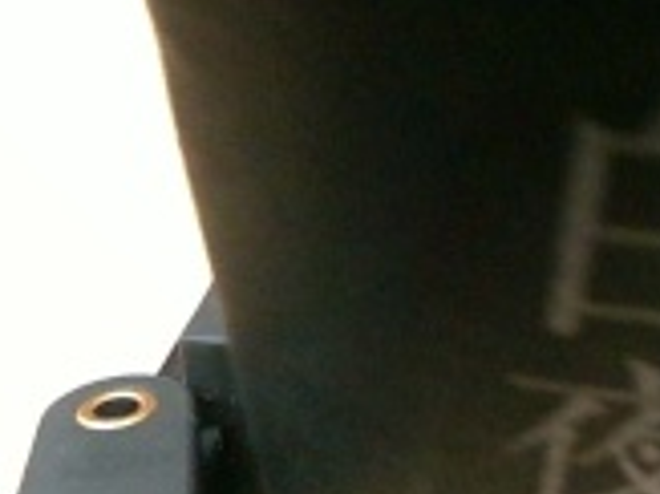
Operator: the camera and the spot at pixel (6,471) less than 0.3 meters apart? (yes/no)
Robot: Yes.
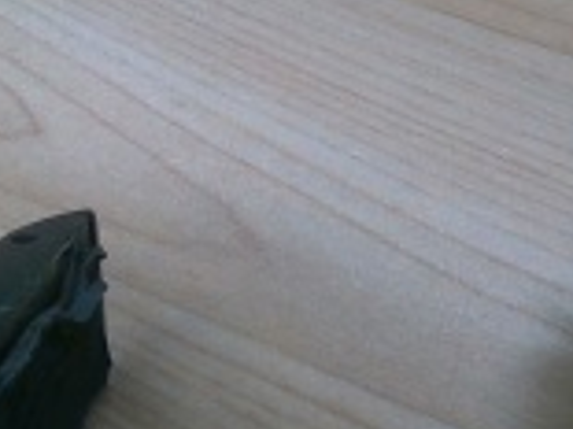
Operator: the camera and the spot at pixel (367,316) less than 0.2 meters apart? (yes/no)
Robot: Yes.
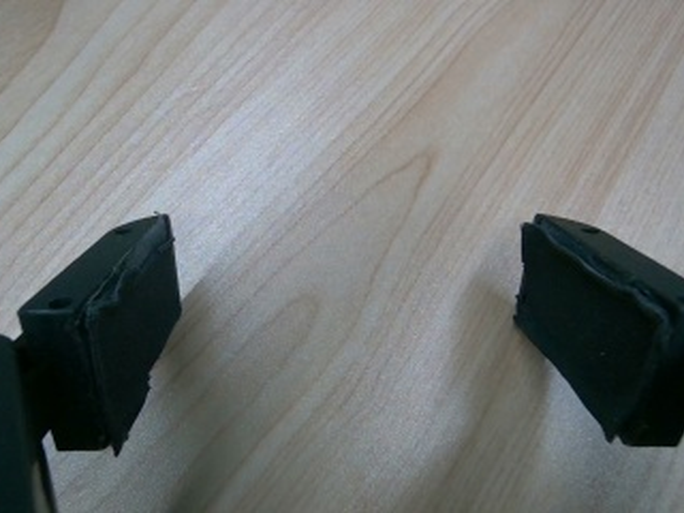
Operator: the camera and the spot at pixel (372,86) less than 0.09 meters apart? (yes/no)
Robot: No.
